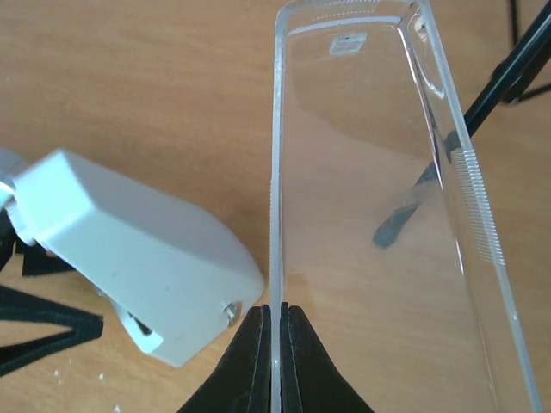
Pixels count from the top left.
> Along the viewing direction, how far away is pixel column 257, row 392? Give it in meters.
~0.06 meters
> Estimate the true distance between pixel column 70, row 371 and pixel column 17, row 263. Give it in meters.
~0.13 meters
> How far away from the viewer does pixel column 157, row 103 sit? Give it in meters.
~0.42 meters
